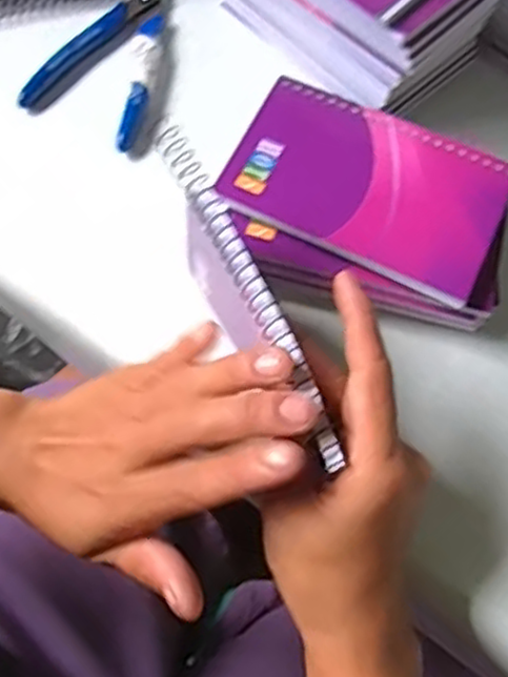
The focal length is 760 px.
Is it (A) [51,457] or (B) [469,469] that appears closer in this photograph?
(A) [51,457]

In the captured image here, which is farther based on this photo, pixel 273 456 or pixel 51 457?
pixel 51 457

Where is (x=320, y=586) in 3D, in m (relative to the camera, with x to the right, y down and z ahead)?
(0.025, 0.093, 0.293)

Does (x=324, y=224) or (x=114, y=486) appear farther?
(x=324, y=224)

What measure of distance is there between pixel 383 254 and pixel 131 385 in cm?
13.0

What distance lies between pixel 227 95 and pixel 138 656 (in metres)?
0.33

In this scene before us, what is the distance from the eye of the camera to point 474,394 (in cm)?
36.6

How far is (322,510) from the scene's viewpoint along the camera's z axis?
281 millimetres

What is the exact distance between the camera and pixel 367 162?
0.37m

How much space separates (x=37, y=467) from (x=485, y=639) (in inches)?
8.04

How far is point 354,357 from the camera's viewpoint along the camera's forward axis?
0.28 metres

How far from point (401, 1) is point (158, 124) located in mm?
148

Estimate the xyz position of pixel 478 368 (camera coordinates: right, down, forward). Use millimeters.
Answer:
(109, 14, 369)

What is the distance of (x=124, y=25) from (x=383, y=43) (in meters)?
0.17

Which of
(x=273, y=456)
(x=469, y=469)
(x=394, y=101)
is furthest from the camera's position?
(x=394, y=101)

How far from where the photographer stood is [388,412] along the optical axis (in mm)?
280

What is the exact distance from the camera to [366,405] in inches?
10.99

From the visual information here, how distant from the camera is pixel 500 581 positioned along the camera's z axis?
335 millimetres

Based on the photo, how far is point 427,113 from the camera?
416mm

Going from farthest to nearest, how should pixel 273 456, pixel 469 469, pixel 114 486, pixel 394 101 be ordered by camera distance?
pixel 394 101 > pixel 469 469 > pixel 114 486 > pixel 273 456

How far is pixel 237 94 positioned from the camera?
0.44m

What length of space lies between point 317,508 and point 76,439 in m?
0.10

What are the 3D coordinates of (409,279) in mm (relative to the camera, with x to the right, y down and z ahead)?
(72, -28, 349)
